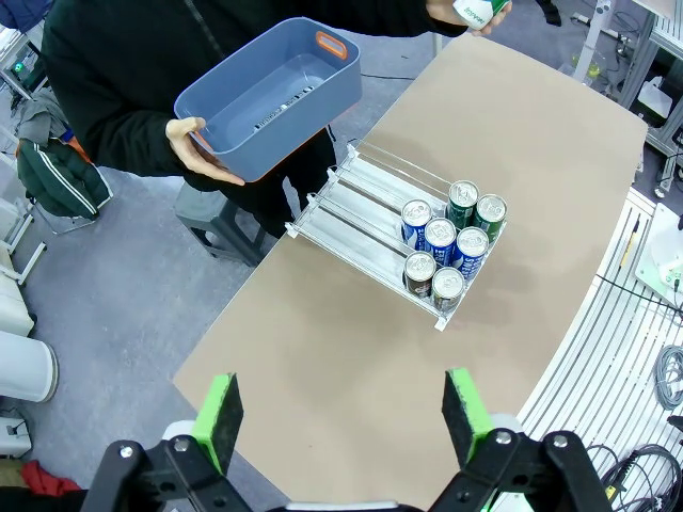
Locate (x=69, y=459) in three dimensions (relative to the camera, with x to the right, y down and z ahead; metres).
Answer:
(-1.585, 1.165, 1.603)

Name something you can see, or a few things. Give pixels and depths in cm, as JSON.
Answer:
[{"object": "dispenser", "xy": [358, 208], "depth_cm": 80.3}]

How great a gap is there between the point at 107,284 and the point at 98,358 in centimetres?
44.2

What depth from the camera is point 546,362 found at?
0.630 meters

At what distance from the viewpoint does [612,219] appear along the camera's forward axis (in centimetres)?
68.6

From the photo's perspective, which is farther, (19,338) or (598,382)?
(19,338)

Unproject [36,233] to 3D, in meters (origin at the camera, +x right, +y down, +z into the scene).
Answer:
(-2.319, -0.198, 2.248)

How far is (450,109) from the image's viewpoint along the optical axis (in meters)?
0.848

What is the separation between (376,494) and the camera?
24.06 inches

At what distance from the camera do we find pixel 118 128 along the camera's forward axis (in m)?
0.597

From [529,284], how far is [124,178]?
2431mm

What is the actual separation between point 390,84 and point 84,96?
1847 millimetres

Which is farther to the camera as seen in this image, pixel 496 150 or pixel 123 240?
pixel 123 240

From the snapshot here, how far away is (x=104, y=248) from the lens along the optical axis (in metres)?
2.047

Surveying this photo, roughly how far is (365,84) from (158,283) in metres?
1.627

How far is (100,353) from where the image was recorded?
1.808 meters

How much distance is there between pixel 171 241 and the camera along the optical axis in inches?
77.34

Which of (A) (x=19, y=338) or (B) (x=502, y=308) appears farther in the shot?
(A) (x=19, y=338)
